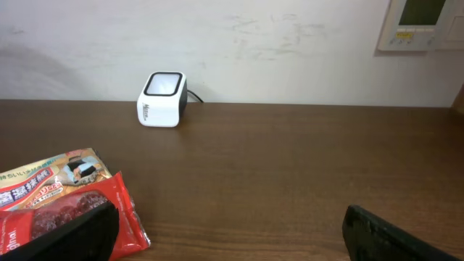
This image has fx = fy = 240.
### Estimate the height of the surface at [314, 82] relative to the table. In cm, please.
5.7 centimetres.

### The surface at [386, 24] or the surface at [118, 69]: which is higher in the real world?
The surface at [386, 24].

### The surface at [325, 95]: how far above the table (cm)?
2.3 centimetres.

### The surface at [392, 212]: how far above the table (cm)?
0.0 centimetres.

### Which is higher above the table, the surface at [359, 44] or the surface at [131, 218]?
The surface at [359, 44].

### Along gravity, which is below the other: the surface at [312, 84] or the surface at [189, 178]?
The surface at [189, 178].

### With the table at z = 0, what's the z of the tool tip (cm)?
17.0 centimetres.

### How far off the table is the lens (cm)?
24.6 centimetres.

